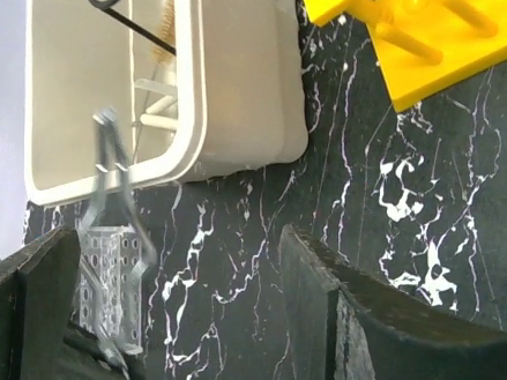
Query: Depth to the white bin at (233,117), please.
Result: It's 30.4 centimeters away.
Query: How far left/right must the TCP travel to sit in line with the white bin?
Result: Best guess: 2.8 centimeters to the right.
